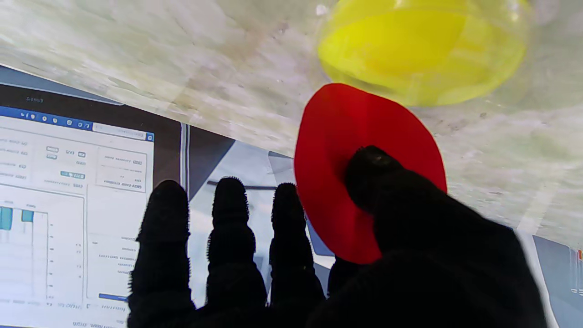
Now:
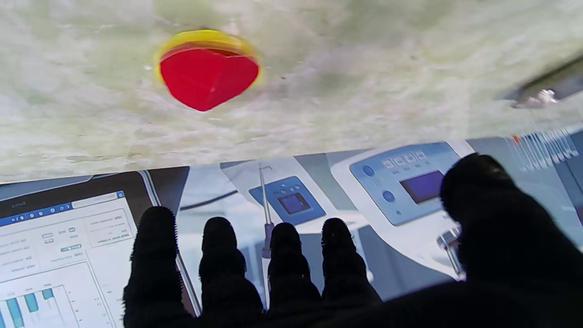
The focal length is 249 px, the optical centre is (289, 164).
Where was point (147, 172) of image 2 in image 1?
[189, 127]
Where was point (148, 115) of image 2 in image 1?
[248, 77]
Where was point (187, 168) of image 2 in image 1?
[232, 141]
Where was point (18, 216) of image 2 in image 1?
[29, 113]
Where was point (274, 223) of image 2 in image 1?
hidden
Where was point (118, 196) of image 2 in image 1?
[147, 138]
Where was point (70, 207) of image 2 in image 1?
[90, 127]
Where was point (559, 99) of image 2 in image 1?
out of view
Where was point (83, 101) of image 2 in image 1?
[175, 18]
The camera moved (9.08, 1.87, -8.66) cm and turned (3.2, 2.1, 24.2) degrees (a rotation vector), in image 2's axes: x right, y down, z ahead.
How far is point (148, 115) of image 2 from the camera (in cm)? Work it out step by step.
Match in image 1: (248, 77)
Lens distortion: small
With the camera's turn undone = (248, 77) rotated by (-3.2, -2.1, -24.2) degrees = (210, 117)
Parallax in x = 210 - 148 = 62 px
Pixels from centre = 210 - 289 = -79 px
Depth = (focal length · move right - pixels from centre · move ahead) / parallax = (249 · 9.08 - (-79) · (-8.66)) / 62 = (2260.92 - 684.14) / 62 = 1576.78 / 62 = 25.4 cm
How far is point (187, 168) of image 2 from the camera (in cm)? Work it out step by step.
Match in image 1: (232, 141)
Lens distortion: small
With the camera's turn undone = (232, 141) rotated by (-3.2, -2.1, -24.2) degrees = (221, 182)
Parallax in x = 221 - 187 = 34 px
Pixels from centre = 221 - 289 = -68 px
Depth = (focal length · move right - pixels from centre · move ahead) / parallax = (249 · 9.08 - (-68) · (-8.66)) / 34 = (2260.92 - 588.88) / 34 = 1672.04 / 34 = 49.2 cm
